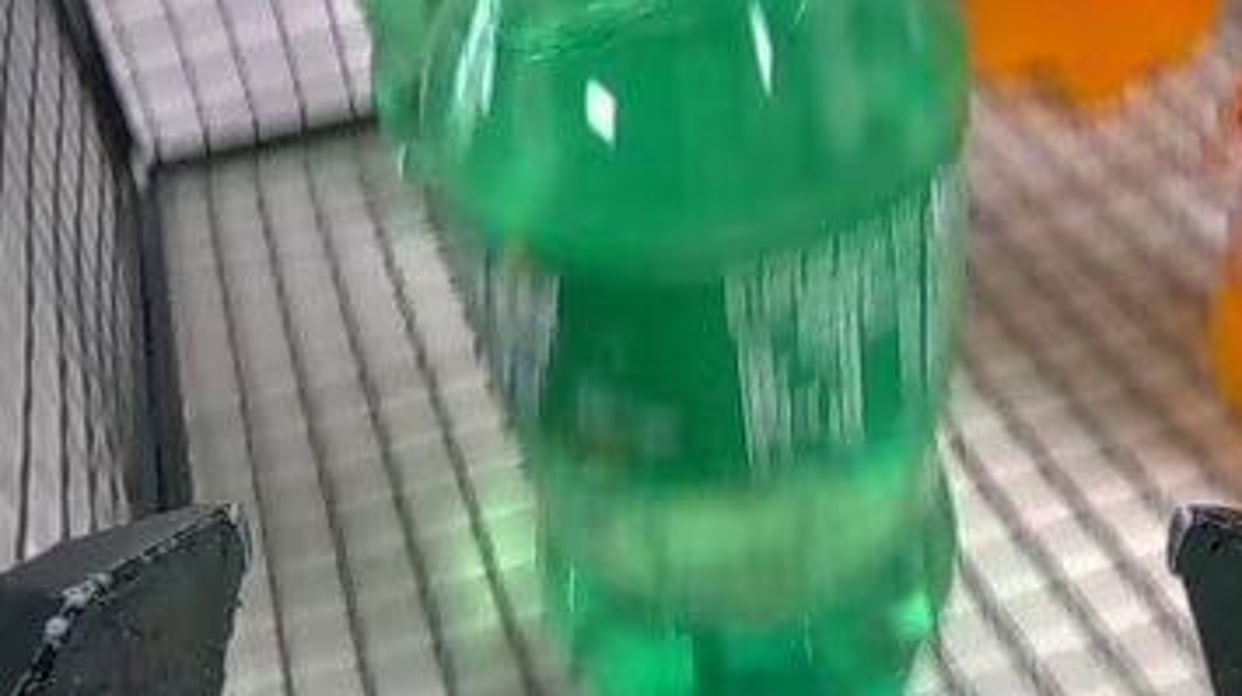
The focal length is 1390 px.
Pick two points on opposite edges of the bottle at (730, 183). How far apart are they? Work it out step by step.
Actual span ≈ 5.8 cm
Edges: (425, 183), (960, 183)
Span in the image = 960 − 425 = 535 px
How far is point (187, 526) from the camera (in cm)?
9.2
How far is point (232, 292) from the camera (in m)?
0.300
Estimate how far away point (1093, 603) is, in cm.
21.9
